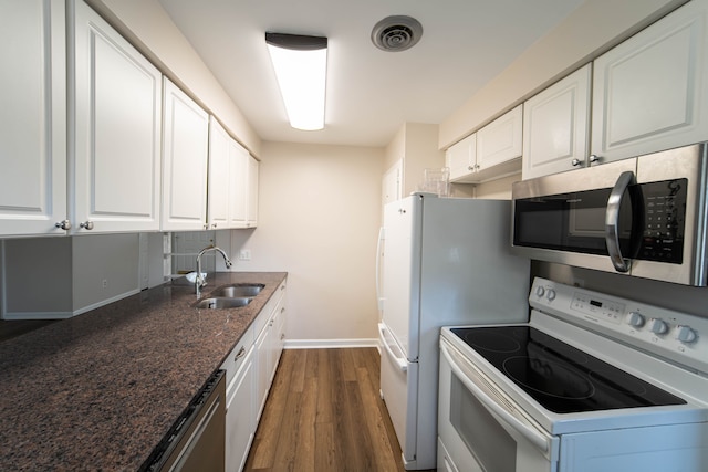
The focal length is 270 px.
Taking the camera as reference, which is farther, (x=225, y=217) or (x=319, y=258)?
(x=319, y=258)

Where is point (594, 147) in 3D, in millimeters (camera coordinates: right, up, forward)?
(1001, 368, 1113)

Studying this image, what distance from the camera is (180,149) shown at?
146cm

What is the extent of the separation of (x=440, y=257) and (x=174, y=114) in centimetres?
163

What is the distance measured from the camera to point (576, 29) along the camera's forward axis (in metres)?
1.16

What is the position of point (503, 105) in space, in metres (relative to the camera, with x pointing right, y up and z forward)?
(0.91, 0.79, 1.62)

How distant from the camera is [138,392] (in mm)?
820

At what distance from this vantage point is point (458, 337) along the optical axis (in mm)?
1395

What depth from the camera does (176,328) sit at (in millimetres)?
1310

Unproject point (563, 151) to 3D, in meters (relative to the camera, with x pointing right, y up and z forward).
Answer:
(0.98, 0.39, 1.25)

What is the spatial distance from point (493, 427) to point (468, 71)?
1873mm

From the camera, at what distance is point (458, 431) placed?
1303 millimetres

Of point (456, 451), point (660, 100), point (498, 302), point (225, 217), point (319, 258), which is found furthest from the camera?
point (319, 258)

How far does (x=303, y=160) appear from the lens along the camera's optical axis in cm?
318

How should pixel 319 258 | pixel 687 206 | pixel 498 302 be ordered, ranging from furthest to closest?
pixel 319 258 > pixel 498 302 > pixel 687 206

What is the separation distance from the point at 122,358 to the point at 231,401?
513 millimetres

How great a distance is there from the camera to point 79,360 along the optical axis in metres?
0.97

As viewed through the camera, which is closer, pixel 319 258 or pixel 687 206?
pixel 687 206

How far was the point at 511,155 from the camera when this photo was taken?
5.27 feet

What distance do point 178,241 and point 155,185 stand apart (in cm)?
151

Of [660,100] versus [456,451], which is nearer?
[660,100]

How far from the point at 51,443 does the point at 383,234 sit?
1.89 metres

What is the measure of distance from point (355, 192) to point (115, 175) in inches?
95.9
